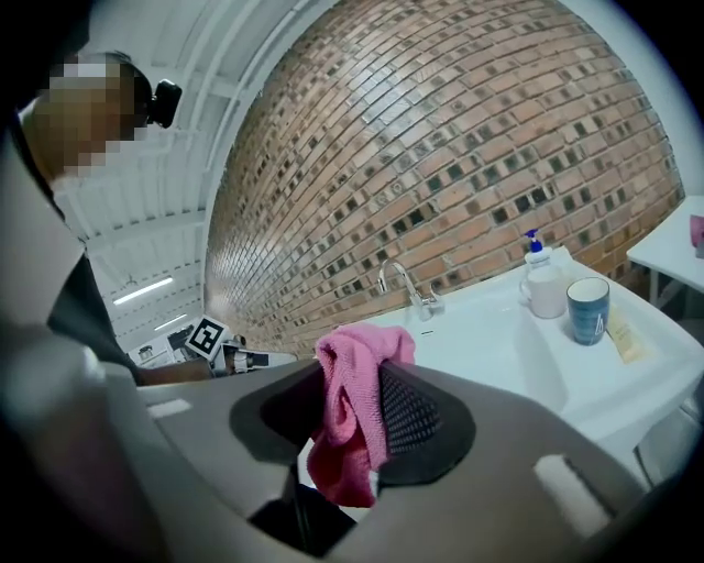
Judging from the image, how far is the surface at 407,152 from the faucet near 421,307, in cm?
Somewhere around 53.2 centimetres.
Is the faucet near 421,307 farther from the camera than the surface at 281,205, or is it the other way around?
Probably the surface at 281,205.
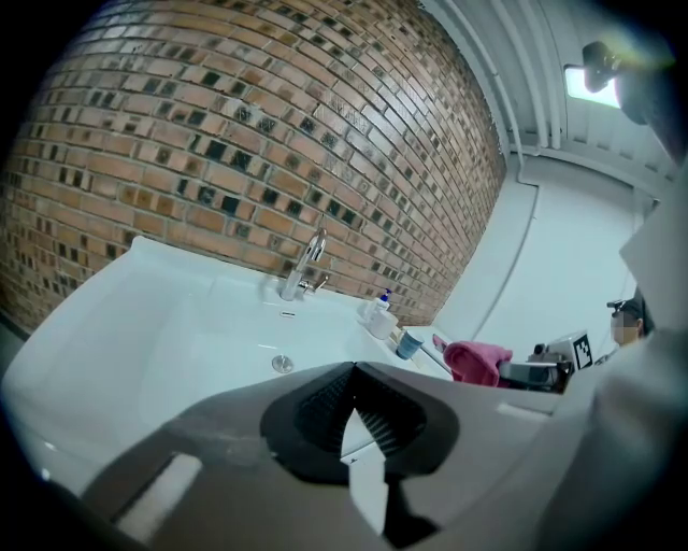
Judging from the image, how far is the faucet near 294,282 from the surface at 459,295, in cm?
Somewhere around 136.9 centimetres.
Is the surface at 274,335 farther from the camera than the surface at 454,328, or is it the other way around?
Probably the surface at 454,328.
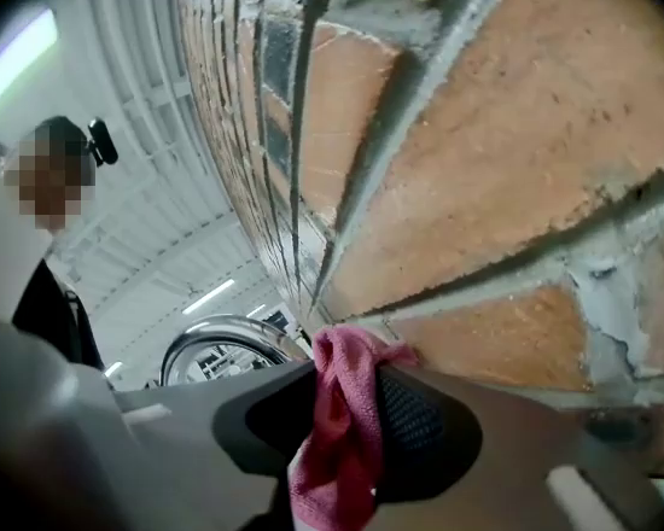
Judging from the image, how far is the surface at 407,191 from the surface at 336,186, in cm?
Somewhere around 4.7 centimetres.
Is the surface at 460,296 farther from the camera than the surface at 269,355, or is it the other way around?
Probably the surface at 269,355.
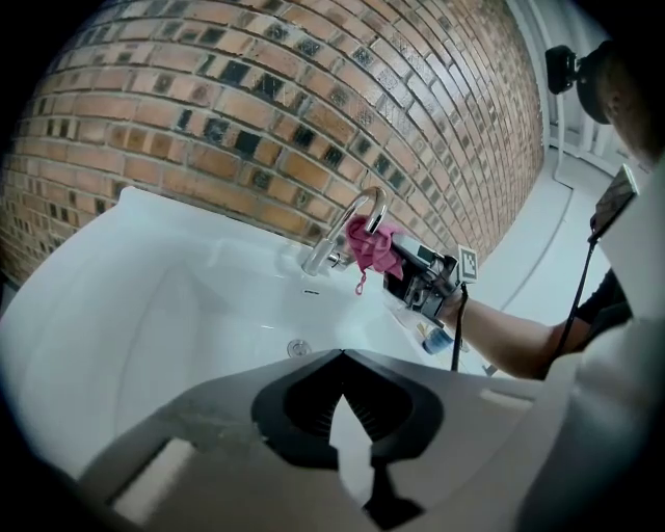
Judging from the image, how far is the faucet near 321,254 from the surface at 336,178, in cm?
Somewhere around 19.1 centimetres.
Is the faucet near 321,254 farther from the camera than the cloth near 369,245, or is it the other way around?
Probably the faucet.
